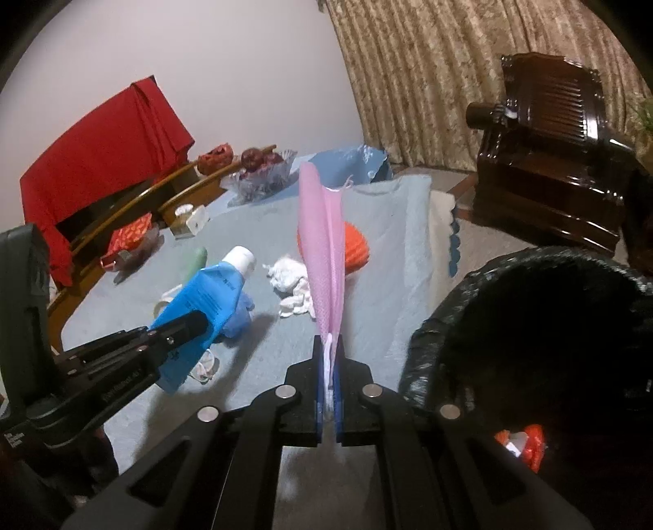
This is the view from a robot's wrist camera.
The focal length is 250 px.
<question>Checking: how far is the pink face mask seen at column 323, row 245 from my camera right now? Use centimeters.</question>
<answer>14.1</answer>
<question>Is the separation between the black-lined trash bin seen at column 531, row 326 and the camera under 45 cm? Answer yes or no.</question>
<answer>Yes.</answer>
<question>Camera distance of the point at column 225, row 438? Use centimeters.</question>
<answer>6.2</answer>
<question>distance camera the point at column 310, row 106
Use centimeters.</question>
<answer>185.8</answer>
